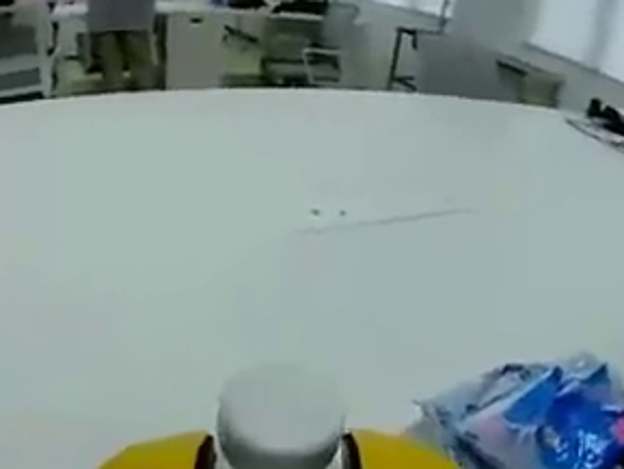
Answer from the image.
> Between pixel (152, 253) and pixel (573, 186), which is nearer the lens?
Pixel (152, 253).
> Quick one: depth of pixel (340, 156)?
29.3 in.
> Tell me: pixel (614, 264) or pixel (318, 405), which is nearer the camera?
Pixel (318, 405).
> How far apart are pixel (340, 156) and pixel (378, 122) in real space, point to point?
9.7 in.
